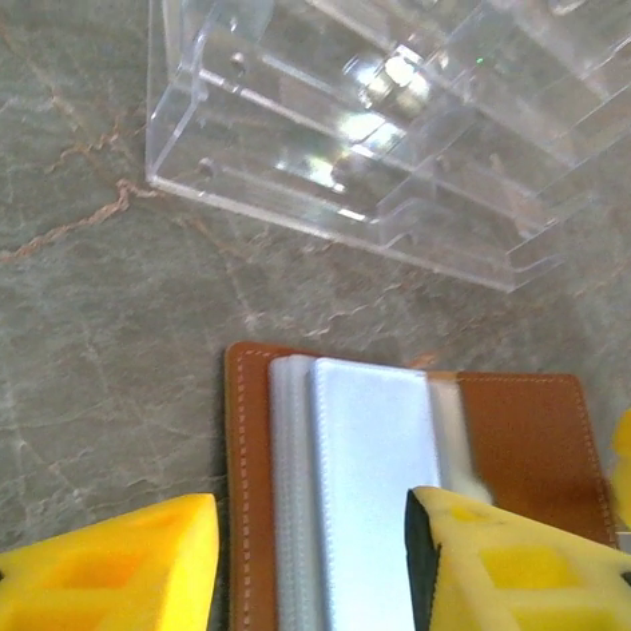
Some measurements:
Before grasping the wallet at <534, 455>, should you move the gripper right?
yes

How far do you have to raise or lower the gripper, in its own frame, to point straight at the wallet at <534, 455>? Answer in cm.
down: 7.6

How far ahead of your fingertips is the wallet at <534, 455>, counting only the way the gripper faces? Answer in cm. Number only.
10.9

